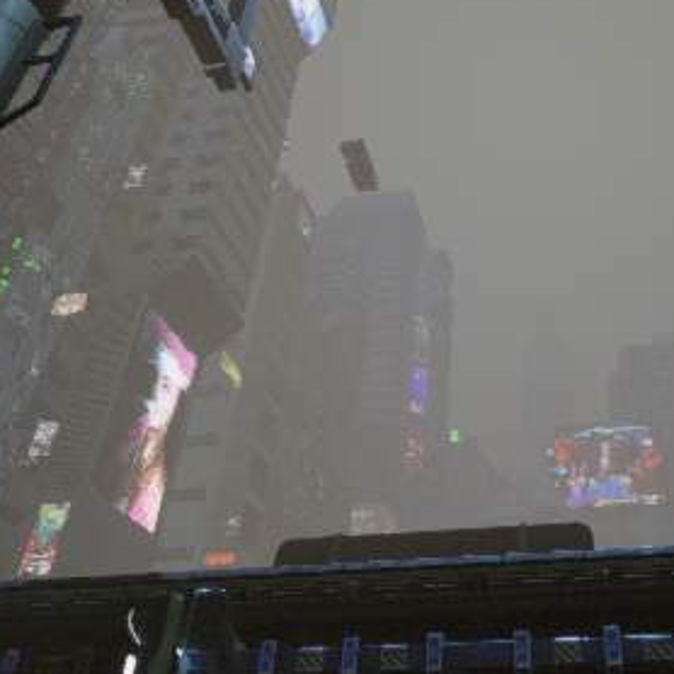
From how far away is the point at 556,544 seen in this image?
1768 cm

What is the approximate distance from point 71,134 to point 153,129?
43.9 feet

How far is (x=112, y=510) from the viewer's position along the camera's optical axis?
176ft

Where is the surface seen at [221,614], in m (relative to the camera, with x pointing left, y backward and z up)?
(1.76, -13.58, -4.57)

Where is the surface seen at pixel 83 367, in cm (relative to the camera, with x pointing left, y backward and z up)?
(1646, -5681, -191)

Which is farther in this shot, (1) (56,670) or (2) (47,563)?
(2) (47,563)

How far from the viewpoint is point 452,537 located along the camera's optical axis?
18656mm

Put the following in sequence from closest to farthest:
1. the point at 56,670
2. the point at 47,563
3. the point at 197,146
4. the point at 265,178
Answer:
the point at 56,670 < the point at 197,146 < the point at 265,178 < the point at 47,563

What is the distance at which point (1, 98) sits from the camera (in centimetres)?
1075

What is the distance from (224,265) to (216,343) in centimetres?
648

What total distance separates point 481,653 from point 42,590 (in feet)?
24.9

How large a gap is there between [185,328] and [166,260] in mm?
5787

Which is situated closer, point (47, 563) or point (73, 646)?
point (73, 646)

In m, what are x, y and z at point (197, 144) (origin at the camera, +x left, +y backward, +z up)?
(10.97, -67.61, 16.26)

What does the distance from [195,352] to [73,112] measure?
19.7 m

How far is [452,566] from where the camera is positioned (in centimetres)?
1209

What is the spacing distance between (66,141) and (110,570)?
28440 millimetres

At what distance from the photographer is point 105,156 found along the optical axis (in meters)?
58.3

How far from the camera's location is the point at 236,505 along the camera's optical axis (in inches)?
3283

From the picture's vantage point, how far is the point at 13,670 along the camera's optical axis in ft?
46.1

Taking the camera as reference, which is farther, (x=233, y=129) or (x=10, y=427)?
(x=233, y=129)

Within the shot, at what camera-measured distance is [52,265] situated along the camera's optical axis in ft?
173

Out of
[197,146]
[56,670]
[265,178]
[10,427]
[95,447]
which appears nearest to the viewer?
[56,670]
